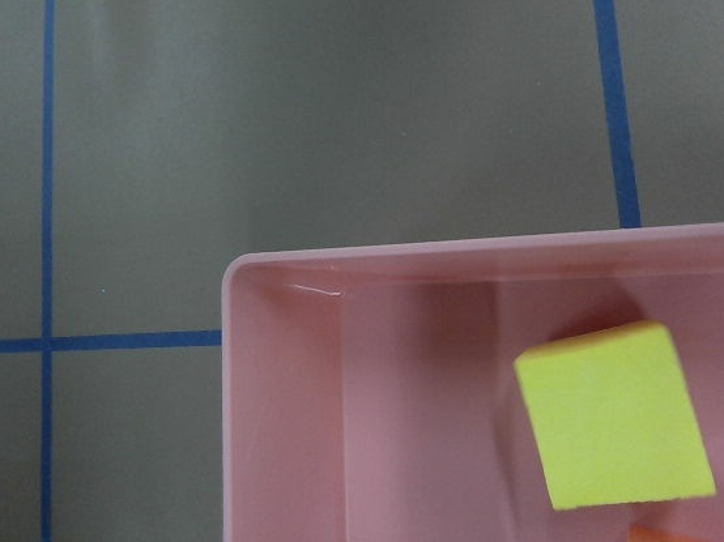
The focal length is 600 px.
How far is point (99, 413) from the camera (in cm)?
41.9
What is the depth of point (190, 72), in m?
0.412
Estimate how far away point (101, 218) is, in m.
0.431
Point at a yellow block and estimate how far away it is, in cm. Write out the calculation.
Pixel: (612, 414)
Edge pixels: (589, 333), (635, 500)
Size in the image = √((635 - 589)² + (500 - 333)²) = 173 px
Real size ≈ 6.6 cm
Depth = focal length × real size / size in the image = 600 × 6.6 / 173 = 22.9 cm
